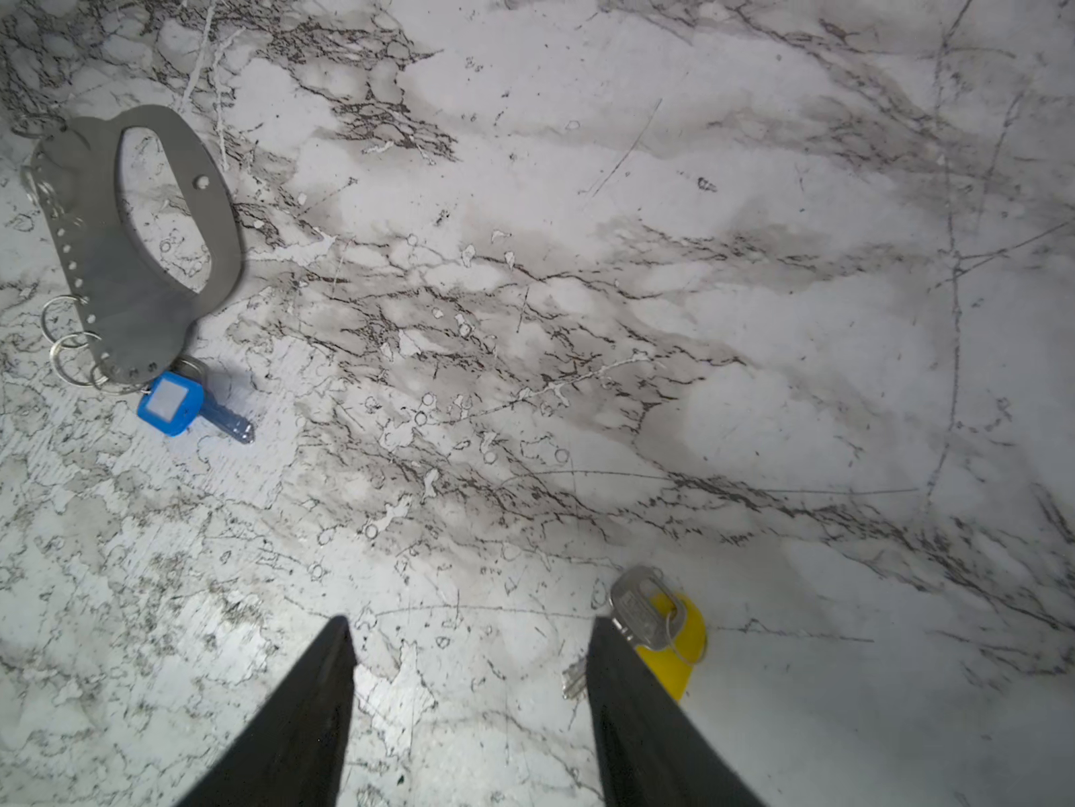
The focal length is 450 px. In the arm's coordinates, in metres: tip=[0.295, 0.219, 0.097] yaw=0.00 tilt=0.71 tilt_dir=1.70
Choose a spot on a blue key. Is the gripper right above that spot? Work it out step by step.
Blue key: pixel (176, 401)
Where the gripper would land: (491, 579)
Offset right in the picture ~ -0.126 m
Offset up in the picture ~ 0.064 m
Picture right, in the arm's axes = (cos(yaw), sin(yaw)) = (cos(0.00), sin(0.00)) = (1.000, 0.000)
Picture up, in the arm's axes = (-sin(yaw), cos(yaw)) = (0.000, 1.000)
Move = offset right * picture right + offset up * picture up = -0.126 * (1.000, 0.000) + 0.064 * (0.000, 1.000) = (-0.126, 0.064) m
New position = tip + move = (0.295, 0.219) + (-0.126, 0.064) = (0.169, 0.283) m
Distance to move = sqrt((-0.126)**2 + 0.064**2) = 0.141 m
Lined up (within 0.02 m)? 0.141 >= 0.02, so no
